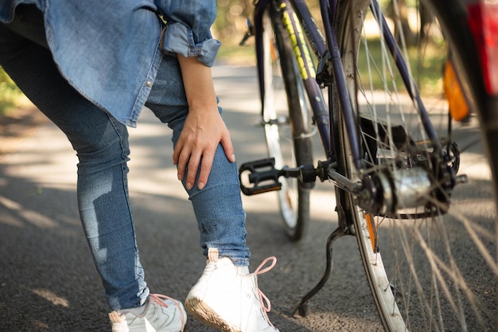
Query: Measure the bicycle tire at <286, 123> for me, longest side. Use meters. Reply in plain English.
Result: In the real world, the longest dimension of the bicycle tire at <286, 123> is about 0.6 metres.
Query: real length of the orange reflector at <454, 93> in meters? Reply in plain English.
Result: The actual length of the orange reflector at <454, 93> is close to 0.1 metres.
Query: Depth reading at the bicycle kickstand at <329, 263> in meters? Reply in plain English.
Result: The camera sees the bicycle kickstand at <329, 263> at a depth of 1.7 metres.
